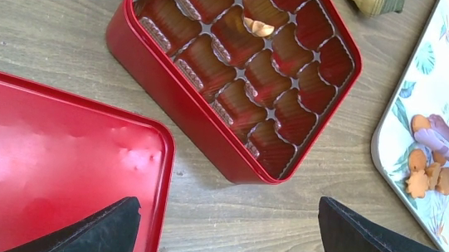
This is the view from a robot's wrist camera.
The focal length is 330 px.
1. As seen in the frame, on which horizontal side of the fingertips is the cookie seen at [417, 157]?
right
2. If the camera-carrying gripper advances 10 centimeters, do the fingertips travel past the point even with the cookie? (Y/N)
N
